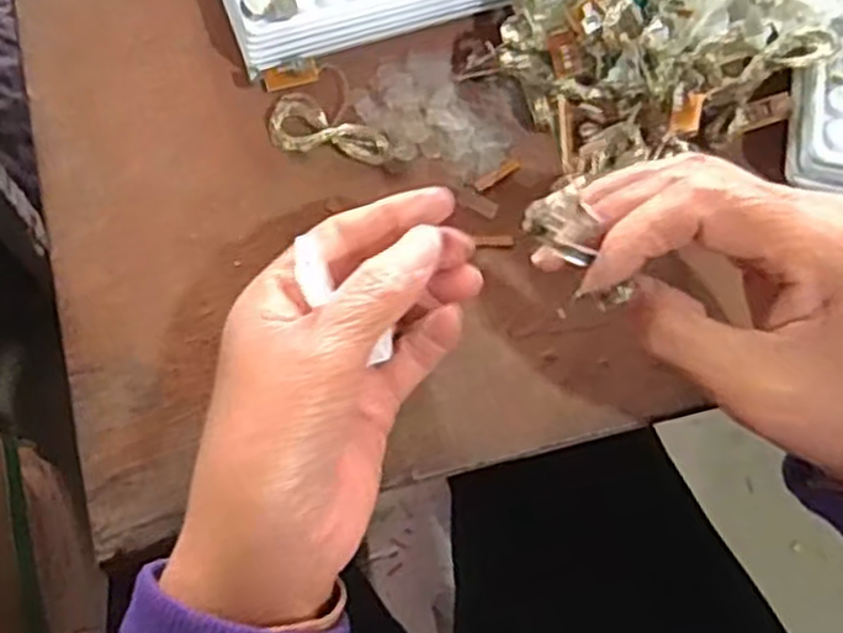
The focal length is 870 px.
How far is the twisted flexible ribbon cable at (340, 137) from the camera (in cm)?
35.5
